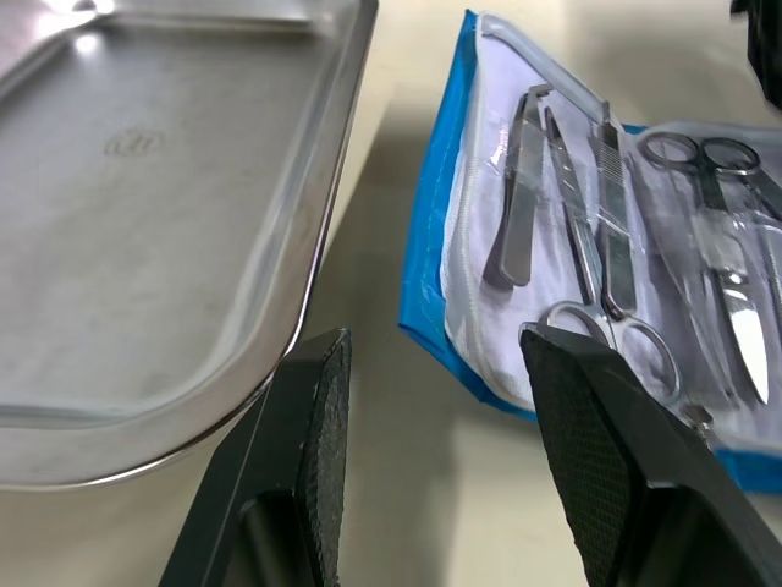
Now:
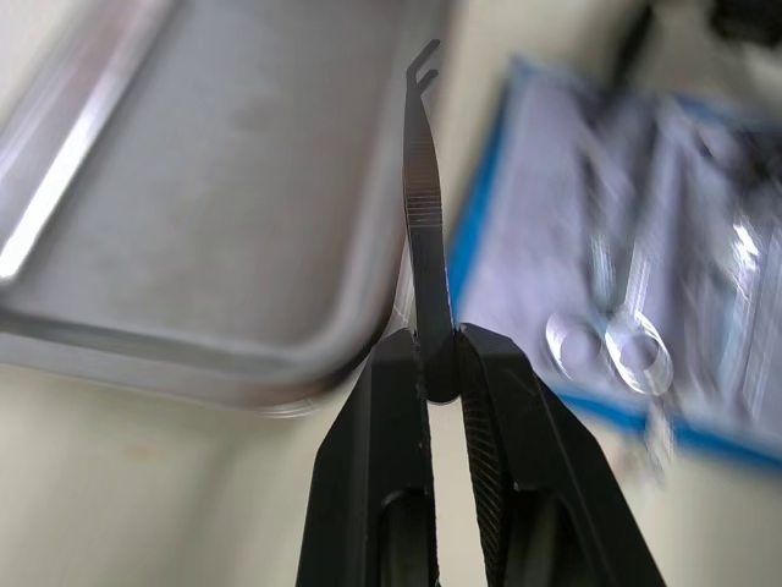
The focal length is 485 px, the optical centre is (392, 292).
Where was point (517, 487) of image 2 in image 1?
on the gripper
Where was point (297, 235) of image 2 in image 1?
[175, 283]
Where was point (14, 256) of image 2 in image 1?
out of view
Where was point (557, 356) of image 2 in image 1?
hidden
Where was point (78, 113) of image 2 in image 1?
out of view
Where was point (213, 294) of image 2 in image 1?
[42, 362]
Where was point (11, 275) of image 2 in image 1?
out of view
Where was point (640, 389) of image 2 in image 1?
hidden
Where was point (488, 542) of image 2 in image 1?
on the gripper
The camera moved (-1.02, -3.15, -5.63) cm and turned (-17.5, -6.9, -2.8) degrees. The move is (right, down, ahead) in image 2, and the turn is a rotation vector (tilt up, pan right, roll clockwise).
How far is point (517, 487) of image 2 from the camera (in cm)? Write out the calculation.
Match in image 1: it moves with the camera, so can't triangulate
Depth by eye ≈ 5.9 cm
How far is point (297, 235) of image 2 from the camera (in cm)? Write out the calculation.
Match in image 1: (175, 283)
Lens distortion: small
With the camera's turn undone = (175, 283) rotated by (17.5, 6.9, 2.8) degrees = (237, 123)
Parallax in y = 123 − 235 = -112 px
Pixels from centre = 123 − 292 = -169 px
Depth = (focal length × move down − pixels from centre × move ahead) ÷ parallax = (485 × (-3.15) − (-169) × (-5.63)) ÷ (-112) = (-1527.75 − 951.47) ÷ (-112) = -2479.22 ÷ (-112) = 22.1 cm
